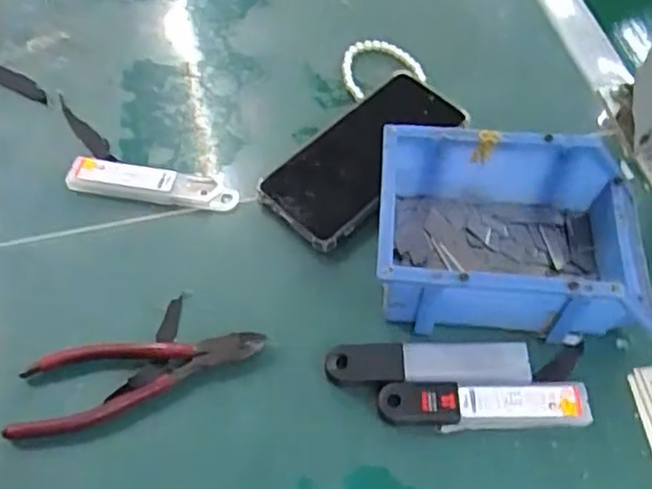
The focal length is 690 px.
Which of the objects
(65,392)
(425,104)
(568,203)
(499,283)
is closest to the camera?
(499,283)

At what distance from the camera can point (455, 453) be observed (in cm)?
41.6

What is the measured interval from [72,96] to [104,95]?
0.084ft

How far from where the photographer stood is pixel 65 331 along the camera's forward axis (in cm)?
47.2

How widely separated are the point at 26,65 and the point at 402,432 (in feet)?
1.473

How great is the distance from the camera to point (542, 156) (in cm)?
46.4

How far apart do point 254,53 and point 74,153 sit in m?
0.179

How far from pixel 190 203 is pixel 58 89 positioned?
0.559 ft

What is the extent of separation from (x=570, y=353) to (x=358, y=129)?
22.9 cm

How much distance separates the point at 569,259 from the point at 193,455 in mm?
285

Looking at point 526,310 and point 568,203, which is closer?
point 526,310

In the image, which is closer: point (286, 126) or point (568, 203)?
point (568, 203)

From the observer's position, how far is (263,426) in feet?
1.413

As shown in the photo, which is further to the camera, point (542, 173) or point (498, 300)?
point (542, 173)

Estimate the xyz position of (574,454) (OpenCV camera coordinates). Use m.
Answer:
(0.151, 0.127, 0.415)

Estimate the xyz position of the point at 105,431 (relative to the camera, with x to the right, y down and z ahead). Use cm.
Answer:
(-13.5, 11.5, 42.8)

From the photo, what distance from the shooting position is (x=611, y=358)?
0.452 m

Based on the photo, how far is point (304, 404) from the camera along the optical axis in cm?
43.8

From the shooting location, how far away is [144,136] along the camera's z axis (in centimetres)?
56.4

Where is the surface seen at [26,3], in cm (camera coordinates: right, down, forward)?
(-28.4, -22.9, 66.1)

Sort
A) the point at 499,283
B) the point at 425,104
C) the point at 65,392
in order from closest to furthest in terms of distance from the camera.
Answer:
the point at 499,283 → the point at 65,392 → the point at 425,104

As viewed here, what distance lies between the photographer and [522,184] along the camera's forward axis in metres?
0.487

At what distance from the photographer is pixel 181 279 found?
49.8 centimetres
